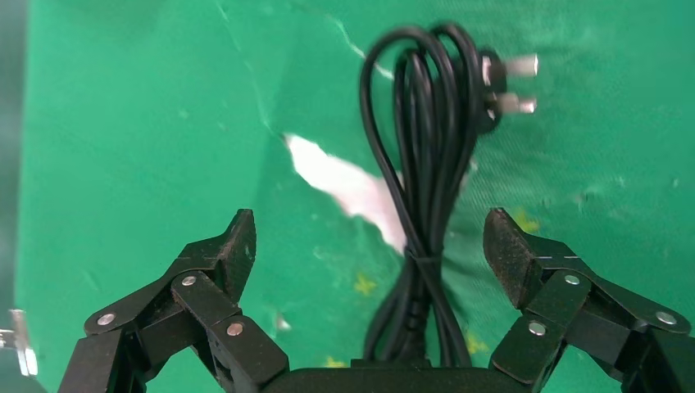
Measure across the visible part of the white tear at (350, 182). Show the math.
True size ≈ 2.5 cm
Edge pixels: (336, 202), (361, 169)
Size in pixels = √((361 - 336)² + (202 - 169)²) = 41 px
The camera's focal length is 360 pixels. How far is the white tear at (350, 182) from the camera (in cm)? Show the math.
Depth = focal length × true size / size in pixels = 360 × 2.5 / 41 = 22.0 cm
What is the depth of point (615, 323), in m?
0.094
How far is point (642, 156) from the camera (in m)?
0.154
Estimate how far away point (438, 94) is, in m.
0.156
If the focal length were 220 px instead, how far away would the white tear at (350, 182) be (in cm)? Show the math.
Depth = focal length × true size / size in pixels = 220 × 2.5 / 41 = 13.4 cm
